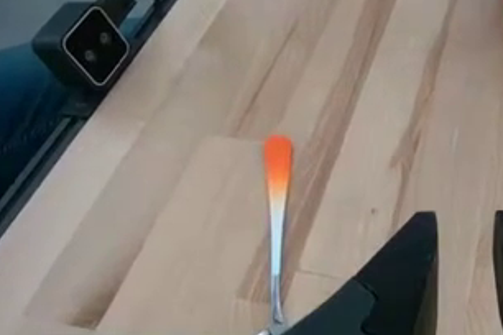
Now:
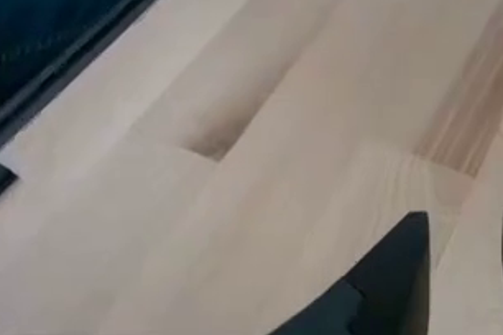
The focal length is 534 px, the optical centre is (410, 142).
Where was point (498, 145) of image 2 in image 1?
[297, 280]
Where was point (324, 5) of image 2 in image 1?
[168, 179]
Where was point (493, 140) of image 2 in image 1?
[294, 276]
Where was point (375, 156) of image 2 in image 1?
[210, 305]
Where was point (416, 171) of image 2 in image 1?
[239, 312]
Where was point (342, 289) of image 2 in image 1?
on the gripper
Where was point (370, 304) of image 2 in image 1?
on the gripper
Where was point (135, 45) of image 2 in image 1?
[18, 238]
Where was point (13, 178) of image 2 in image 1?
out of view
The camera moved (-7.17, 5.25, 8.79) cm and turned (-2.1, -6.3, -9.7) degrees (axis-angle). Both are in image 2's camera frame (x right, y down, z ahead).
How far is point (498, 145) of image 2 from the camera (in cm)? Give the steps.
In image 1: (297, 280)
Lens distortion: small
Corrected for the turn = (297, 280) rotated by (2.1, 6.3, 9.7) degrees = (338, 241)
Disparity in x = 338 − 498 = -160 px
Pixels from centre = 338 − 410 = -72 px
Depth = (focal length × move right − pixels from centre × move ahead) / disparity = (534 × (-7.17) − (-72) × 8.79) / (-160) = (-3828.78 − (-632.88)) / (-160) = -3195.9 / (-160) = 20.0 cm
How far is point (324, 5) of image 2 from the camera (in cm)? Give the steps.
In image 1: (168, 179)
Lens distortion: small
Corrected for the turn = (168, 179) rotated by (2.1, 6.3, 9.7) degrees = (235, 124)
Disparity in y = 124 − 5 = 119 px
Pixels from centre = 124 − 142 = -18 px
Depth = (focal length × move down − pixels from centre × move ahead) / disparity = (534 × 5.25 − (-18) × 8.79) / 119 = (2803.5 − (-158.22)) / 119 = 2961.72 / 119 = 24.9 cm
